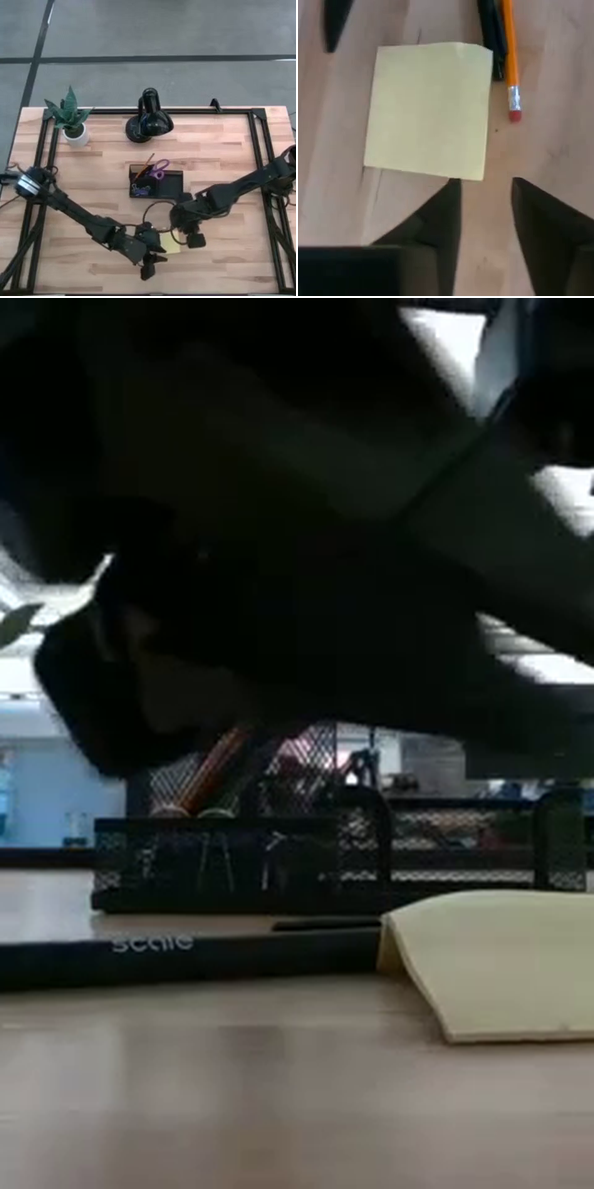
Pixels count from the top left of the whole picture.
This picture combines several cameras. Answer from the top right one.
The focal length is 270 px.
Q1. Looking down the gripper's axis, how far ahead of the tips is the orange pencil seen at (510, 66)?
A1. 6.4 centimeters

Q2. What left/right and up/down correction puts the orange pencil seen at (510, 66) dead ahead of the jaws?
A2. right 1.5 centimeters, up 4.6 centimeters

